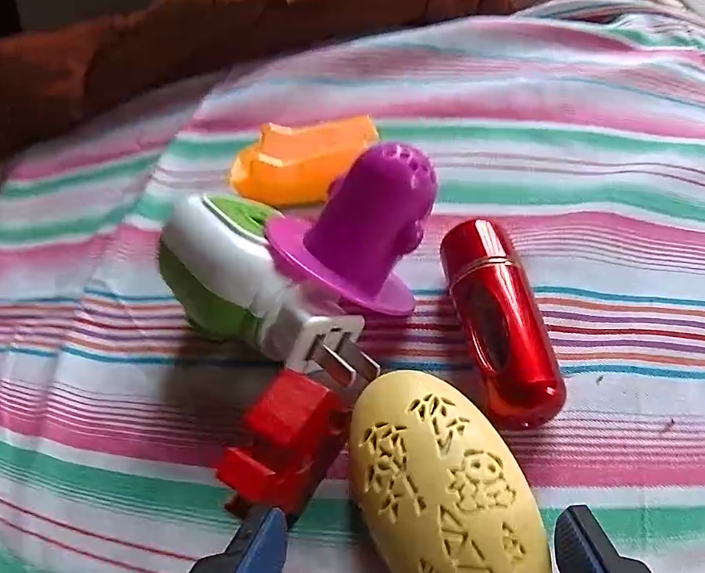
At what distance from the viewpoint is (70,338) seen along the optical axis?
0.629ft

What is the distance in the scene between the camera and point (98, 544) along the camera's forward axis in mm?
138

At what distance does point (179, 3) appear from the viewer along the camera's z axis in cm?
29.4

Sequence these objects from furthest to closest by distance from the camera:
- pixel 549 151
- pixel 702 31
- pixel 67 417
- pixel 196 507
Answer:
1. pixel 702 31
2. pixel 549 151
3. pixel 67 417
4. pixel 196 507

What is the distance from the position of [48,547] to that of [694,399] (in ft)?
0.805

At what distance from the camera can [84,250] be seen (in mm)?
236

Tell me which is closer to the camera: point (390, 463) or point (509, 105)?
point (390, 463)

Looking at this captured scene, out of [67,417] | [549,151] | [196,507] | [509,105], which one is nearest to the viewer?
[196,507]

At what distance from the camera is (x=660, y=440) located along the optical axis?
0.402ft

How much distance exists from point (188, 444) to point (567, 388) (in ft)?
0.427

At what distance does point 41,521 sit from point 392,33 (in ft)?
1.113

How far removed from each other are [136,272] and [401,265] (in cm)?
12.5

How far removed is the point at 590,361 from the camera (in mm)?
144

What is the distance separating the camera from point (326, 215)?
0.491 feet

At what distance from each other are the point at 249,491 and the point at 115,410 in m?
0.090

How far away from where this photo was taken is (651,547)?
0.339 ft

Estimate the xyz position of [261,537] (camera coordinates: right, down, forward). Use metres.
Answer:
(-0.022, 0.054, 0.095)

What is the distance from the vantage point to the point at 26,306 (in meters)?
0.223

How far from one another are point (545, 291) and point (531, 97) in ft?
0.430

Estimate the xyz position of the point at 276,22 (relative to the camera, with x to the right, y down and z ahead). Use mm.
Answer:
(-58, -187, 299)

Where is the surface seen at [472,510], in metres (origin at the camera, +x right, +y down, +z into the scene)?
(0.028, 0.052, 0.101)

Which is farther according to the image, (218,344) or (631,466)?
(218,344)

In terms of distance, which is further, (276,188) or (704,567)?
(276,188)
